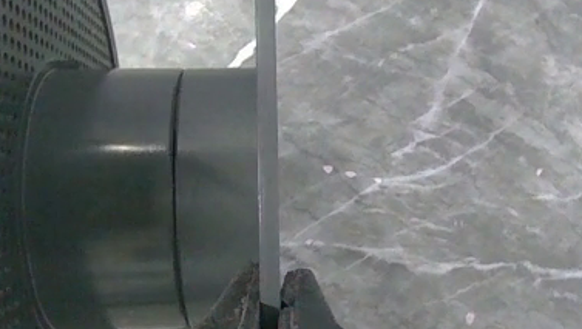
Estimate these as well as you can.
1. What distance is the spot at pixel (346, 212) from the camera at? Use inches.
12.2 inches
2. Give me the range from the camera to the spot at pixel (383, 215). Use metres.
0.309 metres
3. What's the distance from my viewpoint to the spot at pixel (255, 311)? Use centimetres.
11.0 centimetres
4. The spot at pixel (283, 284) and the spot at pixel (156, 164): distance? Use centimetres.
6.1 centimetres
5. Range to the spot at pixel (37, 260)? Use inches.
6.7 inches
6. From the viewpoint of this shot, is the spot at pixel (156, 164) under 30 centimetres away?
yes
